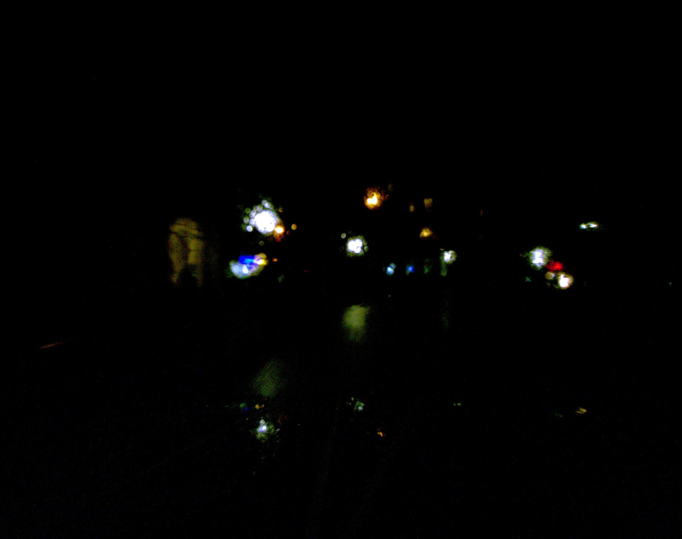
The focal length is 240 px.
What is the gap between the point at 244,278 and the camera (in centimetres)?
2530

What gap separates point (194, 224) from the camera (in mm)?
9453

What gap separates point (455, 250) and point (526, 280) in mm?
14231

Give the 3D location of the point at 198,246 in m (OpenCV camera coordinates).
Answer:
(-6.07, -1.08, 10.11)

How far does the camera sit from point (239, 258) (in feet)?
77.7

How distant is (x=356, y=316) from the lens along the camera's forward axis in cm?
895

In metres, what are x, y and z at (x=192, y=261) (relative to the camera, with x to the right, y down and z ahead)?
(-7.50, -0.52, 11.97)

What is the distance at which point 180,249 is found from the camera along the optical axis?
46.8ft

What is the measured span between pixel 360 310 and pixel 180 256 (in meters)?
11.5

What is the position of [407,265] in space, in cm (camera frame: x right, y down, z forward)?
(789, -79, 2919)

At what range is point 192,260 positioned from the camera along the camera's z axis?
39.3 feet

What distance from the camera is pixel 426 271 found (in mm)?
36713

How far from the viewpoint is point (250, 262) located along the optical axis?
25.7 m

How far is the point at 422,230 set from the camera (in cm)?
3043
